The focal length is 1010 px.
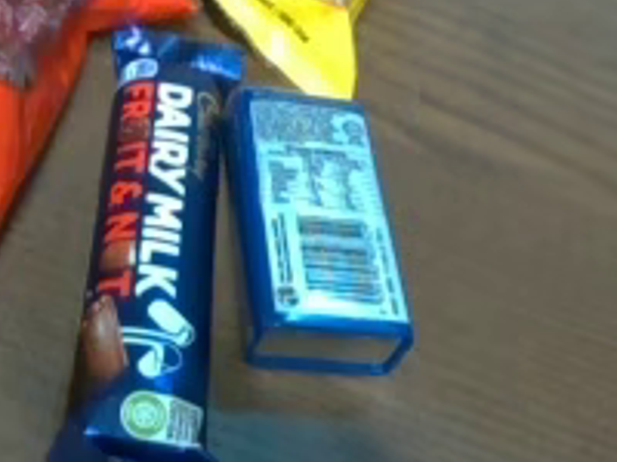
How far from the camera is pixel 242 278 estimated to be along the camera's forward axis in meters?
0.259

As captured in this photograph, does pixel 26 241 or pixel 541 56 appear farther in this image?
pixel 541 56

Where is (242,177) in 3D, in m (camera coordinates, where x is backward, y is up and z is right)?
(-0.268, 0.014, -0.018)

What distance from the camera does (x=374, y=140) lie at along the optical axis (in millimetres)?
322

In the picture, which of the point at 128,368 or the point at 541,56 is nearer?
the point at 128,368

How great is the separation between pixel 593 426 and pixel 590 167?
98 millimetres

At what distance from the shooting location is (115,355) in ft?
0.749

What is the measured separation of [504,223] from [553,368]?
49mm

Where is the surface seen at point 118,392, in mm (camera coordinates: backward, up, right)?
(-224, -36, -43)

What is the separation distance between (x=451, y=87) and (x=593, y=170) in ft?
0.173

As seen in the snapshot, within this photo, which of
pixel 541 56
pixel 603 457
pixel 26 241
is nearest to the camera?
pixel 26 241

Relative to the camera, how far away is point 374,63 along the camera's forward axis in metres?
0.345

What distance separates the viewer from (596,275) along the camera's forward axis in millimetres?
318

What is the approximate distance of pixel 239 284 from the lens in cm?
27.0

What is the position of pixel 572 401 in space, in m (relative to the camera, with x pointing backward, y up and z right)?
(-0.287, -0.045, 0.068)

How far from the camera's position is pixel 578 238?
1.069ft

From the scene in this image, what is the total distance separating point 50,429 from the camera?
0.747ft

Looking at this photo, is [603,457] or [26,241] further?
[603,457]

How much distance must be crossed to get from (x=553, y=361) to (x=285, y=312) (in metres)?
0.088

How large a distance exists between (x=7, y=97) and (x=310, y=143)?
0.083 meters

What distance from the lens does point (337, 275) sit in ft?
0.832

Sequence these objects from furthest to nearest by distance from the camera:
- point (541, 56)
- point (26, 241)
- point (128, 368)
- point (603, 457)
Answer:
point (541, 56) → point (603, 457) → point (26, 241) → point (128, 368)

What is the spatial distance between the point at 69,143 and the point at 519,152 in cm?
14.9
